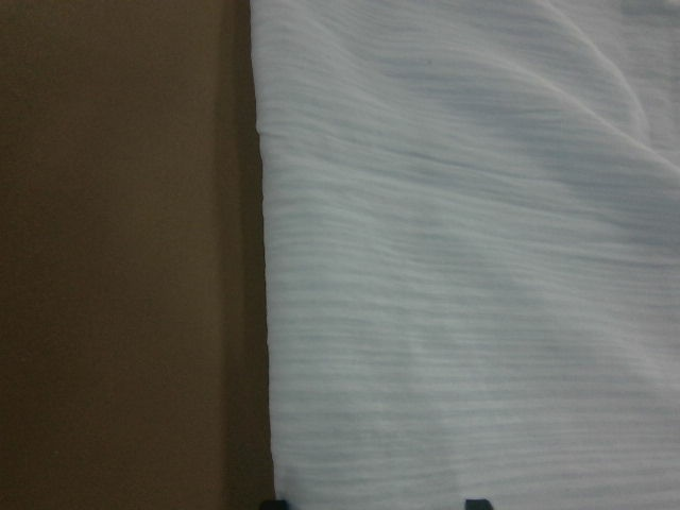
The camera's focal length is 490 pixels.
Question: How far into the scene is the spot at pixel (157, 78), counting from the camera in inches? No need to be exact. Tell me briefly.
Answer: Its depth is about 8 inches.

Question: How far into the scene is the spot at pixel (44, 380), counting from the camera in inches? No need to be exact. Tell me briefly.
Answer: Its depth is about 6 inches.

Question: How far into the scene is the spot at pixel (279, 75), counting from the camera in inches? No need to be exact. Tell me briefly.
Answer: Its depth is about 7 inches.

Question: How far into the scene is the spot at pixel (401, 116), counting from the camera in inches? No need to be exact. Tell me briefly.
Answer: Its depth is about 8 inches.

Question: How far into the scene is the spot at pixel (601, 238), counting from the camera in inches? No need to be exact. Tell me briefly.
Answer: Its depth is about 8 inches.

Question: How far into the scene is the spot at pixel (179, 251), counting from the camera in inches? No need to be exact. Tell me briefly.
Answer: Its depth is about 7 inches.

